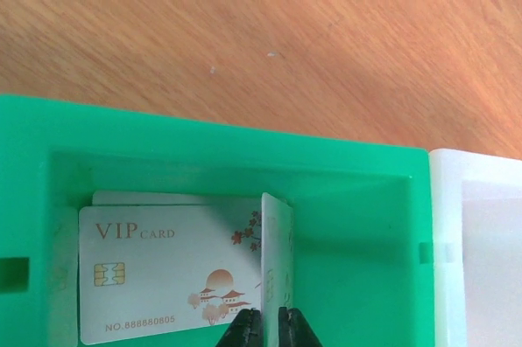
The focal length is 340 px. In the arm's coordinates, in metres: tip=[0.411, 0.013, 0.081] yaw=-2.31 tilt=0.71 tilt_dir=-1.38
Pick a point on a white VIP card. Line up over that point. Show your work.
White VIP card: pixel (158, 271)
Spot straight below the gripper: (205, 294)
Gap right in the image: about -0.021 m
Gap up in the image: about 0.011 m
Image right, in the arm's axes = (cos(yaw), sin(yaw)) = (cos(-2.31), sin(-2.31)) = (-0.674, -0.739)
Image up, in the arm's axes = (-sin(yaw), cos(yaw)) = (0.739, -0.674)
Move = gap right * image right + gap up * image up = -0.021 * (-0.674, -0.739) + 0.011 * (0.739, -0.674) = (0.022, 0.008) m
New position = tip + move = (0.411, 0.013) + (0.022, 0.008) = (0.433, 0.021) m
Distance to move = sqrt(0.022^2 + 0.008^2) = 0.023 m
Lined up before moving (within 0.02 m)? 0.023 >= 0.02, so no
